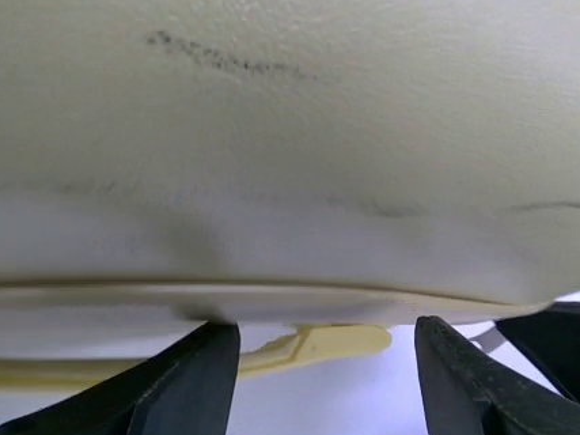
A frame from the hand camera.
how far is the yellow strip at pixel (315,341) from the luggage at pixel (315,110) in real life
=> 13.1 centimetres.
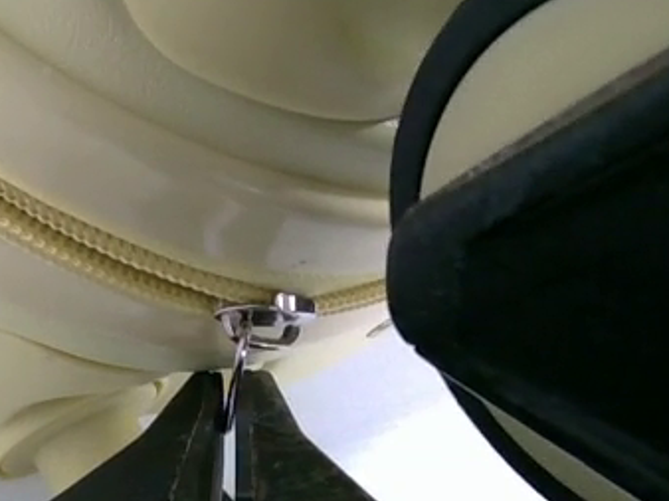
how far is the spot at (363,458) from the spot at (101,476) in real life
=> 18.5 centimetres.
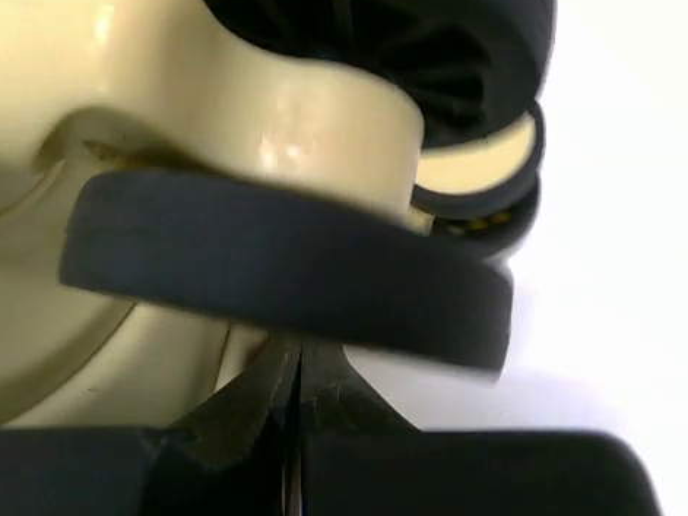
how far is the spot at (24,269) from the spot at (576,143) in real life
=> 19.7 centimetres.
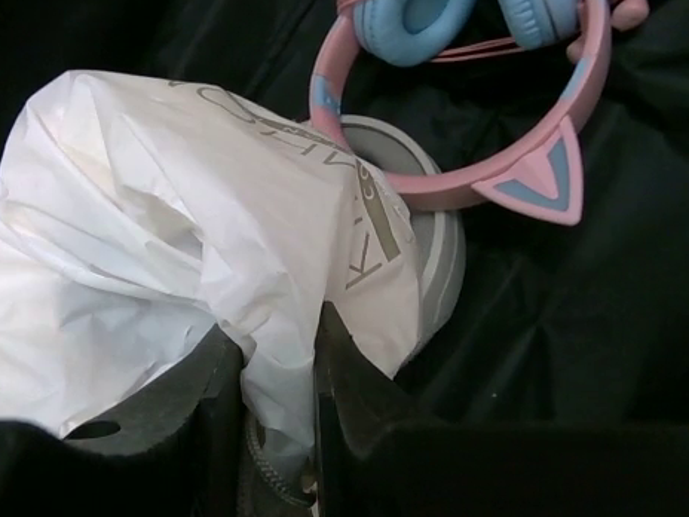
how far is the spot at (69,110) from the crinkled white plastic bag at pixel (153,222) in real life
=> 3.9 centimetres.
